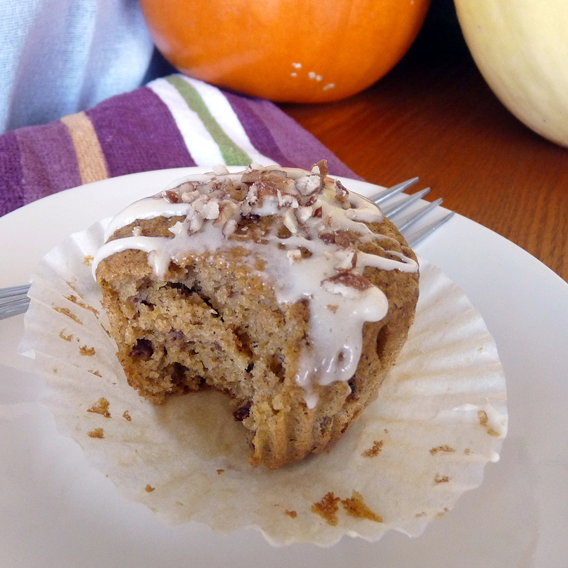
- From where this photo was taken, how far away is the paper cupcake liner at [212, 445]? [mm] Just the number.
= 204
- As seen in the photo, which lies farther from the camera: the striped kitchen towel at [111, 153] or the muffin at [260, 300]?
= striped kitchen towel
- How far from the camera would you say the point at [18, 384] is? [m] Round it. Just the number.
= 0.20
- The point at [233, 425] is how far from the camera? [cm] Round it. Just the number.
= 21
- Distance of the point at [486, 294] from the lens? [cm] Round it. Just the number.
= 22
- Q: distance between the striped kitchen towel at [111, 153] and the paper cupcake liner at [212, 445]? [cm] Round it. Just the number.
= 12
